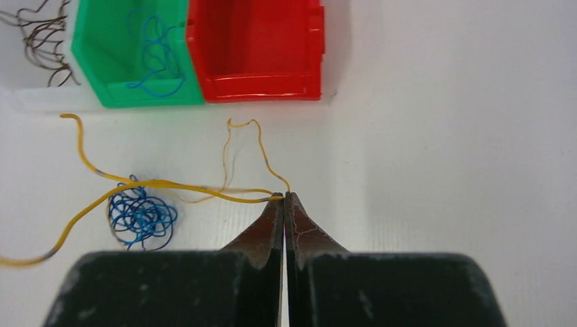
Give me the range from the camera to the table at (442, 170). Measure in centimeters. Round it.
28 cm.
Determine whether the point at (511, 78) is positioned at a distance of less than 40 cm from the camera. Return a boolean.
True
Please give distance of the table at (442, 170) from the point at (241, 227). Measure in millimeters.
I get 205 mm.
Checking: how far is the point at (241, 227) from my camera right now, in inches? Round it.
About 12 in from the camera.
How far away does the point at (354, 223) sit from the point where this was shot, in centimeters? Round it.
About 28 cm.
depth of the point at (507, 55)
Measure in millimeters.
Its depth is about 287 mm.
